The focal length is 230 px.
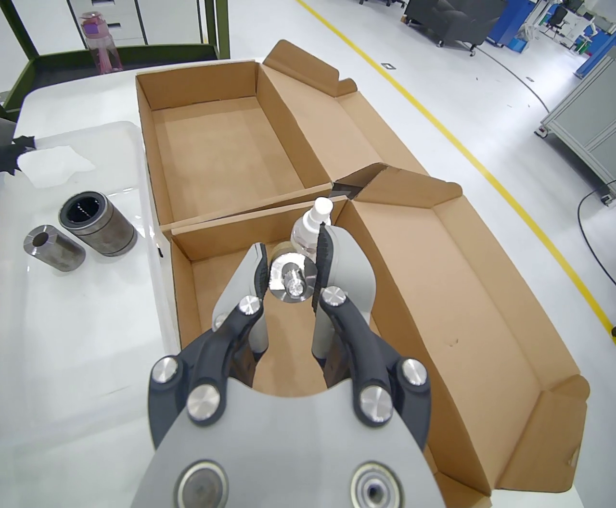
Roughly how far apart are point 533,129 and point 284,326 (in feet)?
10.502

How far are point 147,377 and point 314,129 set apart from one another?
0.399m

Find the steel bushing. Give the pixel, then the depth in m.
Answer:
[54,248], 0.242 m

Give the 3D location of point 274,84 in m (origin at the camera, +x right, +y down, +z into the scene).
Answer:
(-0.045, -0.282, 0.394)

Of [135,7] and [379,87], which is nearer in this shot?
[135,7]

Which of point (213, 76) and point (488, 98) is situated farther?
point (488, 98)

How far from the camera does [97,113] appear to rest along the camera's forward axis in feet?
1.326

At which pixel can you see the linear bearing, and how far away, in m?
[99,223], 0.240 m

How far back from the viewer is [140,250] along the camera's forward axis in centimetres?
30.2

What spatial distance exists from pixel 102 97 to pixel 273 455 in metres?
0.632

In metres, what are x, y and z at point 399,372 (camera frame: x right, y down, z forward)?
(0.031, 0.040, 0.070)

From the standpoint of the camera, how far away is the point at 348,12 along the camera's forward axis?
8.834 feet

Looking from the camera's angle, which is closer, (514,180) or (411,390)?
(411,390)

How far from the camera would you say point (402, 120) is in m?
1.637

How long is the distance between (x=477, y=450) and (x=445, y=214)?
1.098 feet

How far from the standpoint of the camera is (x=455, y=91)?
2.083 m

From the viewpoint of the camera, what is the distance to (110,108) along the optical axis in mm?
413

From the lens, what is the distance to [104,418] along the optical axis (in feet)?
0.716

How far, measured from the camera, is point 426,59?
7.703 feet
